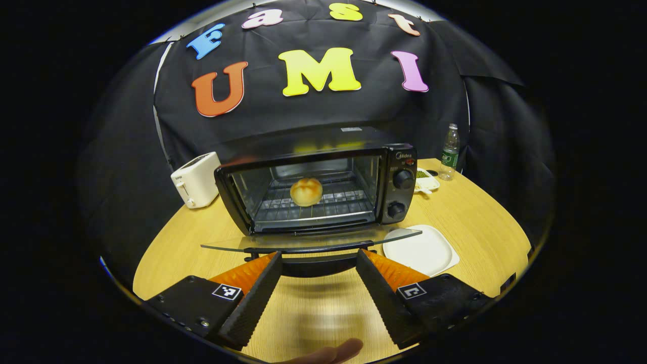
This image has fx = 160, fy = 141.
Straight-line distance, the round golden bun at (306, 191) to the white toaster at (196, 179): 36 centimetres.
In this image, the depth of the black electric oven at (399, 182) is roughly 22 centimetres.
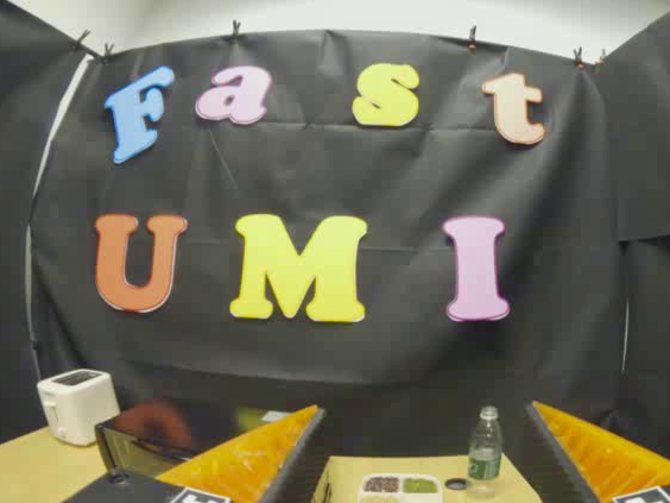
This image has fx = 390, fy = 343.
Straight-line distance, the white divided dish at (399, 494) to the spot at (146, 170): 114 centimetres.
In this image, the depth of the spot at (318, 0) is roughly 148 centimetres.
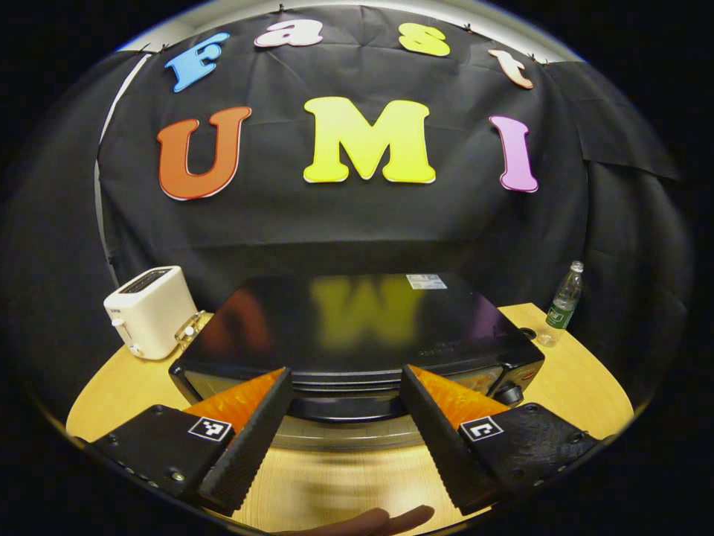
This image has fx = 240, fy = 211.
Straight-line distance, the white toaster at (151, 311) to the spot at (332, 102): 65 centimetres.
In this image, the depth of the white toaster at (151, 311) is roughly 30 centimetres.
